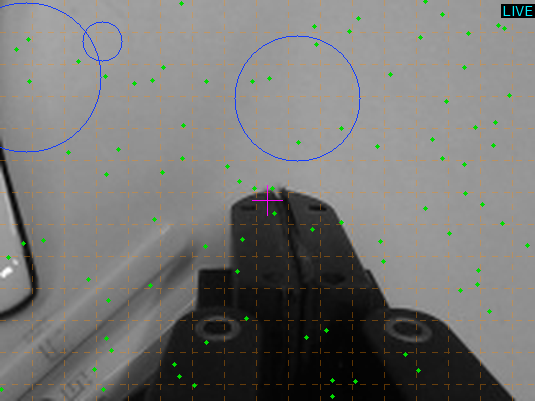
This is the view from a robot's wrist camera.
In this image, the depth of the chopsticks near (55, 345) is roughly 0.107 metres.
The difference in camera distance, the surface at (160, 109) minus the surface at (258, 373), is 0.068 metres.
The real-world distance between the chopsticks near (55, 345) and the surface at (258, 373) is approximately 0.061 metres.
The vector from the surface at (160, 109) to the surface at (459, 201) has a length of 0.071 metres.
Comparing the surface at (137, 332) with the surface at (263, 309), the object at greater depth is the surface at (137, 332).
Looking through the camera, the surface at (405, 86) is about 0.139 metres away.
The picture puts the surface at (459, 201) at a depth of 0.128 metres.
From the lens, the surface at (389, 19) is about 0.148 metres away.
